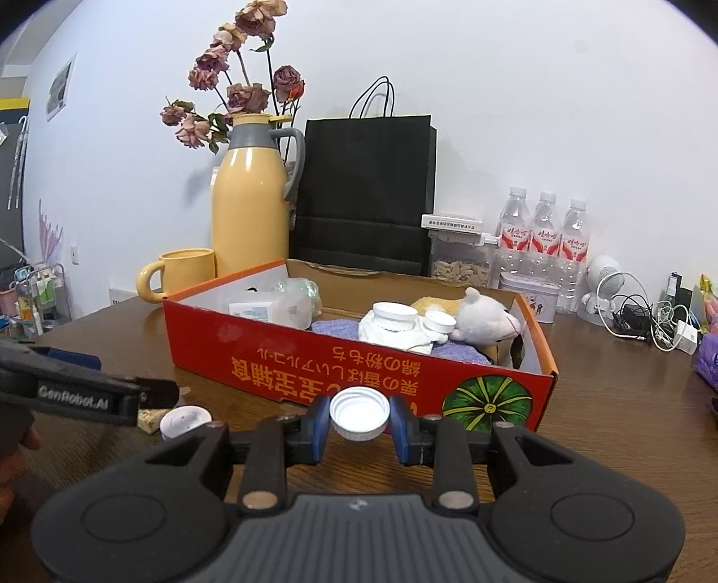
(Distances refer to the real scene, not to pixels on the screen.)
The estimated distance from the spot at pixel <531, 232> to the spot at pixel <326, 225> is 15.2 inches.
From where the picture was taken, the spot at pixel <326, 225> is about 23.9 inches away.
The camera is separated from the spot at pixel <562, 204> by 21.3 inches.
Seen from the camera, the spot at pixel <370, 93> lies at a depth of 23.3 inches.
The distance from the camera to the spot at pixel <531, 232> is 21.6 inches.
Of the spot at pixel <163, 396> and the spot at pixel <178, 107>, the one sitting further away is the spot at pixel <178, 107>.
